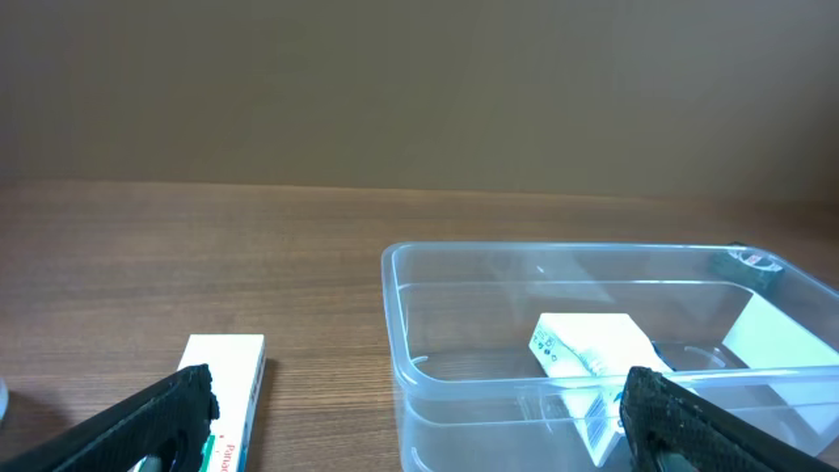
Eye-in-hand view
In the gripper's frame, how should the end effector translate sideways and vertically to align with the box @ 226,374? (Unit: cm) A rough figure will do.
13cm to the left / 13cm down
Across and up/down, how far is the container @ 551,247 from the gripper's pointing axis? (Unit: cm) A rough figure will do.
10cm to the right / 7cm down
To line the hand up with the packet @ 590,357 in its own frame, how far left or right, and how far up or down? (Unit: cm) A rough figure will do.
11cm to the right / 12cm down
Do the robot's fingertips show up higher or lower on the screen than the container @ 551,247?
lower
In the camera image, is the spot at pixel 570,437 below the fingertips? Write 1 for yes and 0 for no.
1
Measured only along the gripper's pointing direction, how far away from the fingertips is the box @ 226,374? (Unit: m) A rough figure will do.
about 0.14m
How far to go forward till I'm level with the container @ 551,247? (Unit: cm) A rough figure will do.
about 21cm
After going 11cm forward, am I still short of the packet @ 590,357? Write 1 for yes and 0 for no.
1
